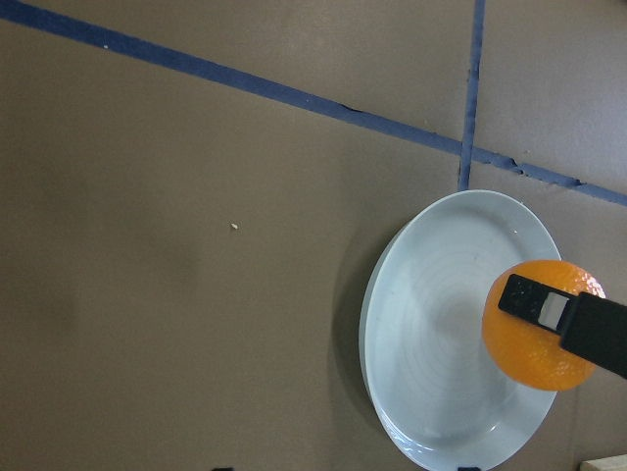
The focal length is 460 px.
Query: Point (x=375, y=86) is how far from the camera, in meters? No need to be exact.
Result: 0.29 m
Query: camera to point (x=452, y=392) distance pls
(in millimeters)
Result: 319 mm
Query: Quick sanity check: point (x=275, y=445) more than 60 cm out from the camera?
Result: Nope
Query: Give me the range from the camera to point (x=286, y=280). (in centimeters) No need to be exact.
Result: 26 cm
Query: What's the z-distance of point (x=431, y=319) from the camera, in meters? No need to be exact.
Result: 0.31 m
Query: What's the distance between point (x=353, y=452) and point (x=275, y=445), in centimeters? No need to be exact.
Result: 5 cm
